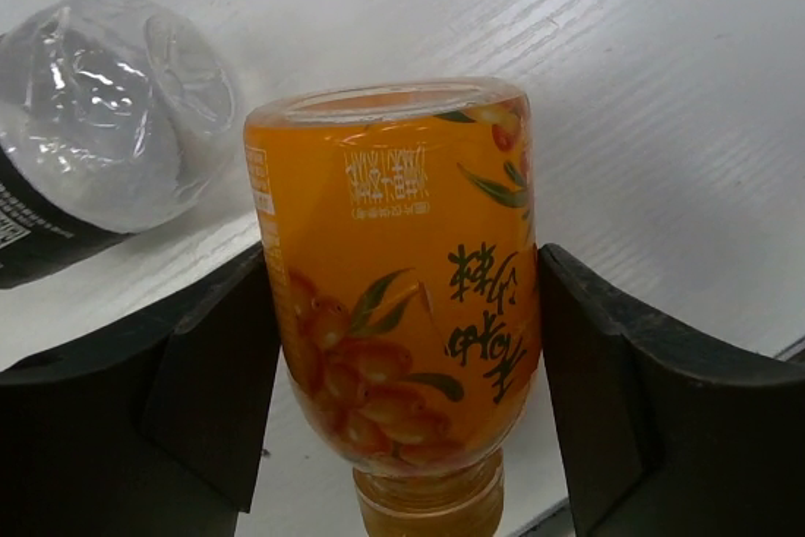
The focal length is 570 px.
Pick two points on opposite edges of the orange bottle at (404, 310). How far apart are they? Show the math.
True span ≈ 5.6 cm
Opposite edges: (278, 317), (537, 304)
Apparent span = √((537 - 278)² + (317 - 304)²) = 259 px
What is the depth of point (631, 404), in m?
0.08
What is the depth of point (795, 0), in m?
0.18
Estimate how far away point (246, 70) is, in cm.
19.3
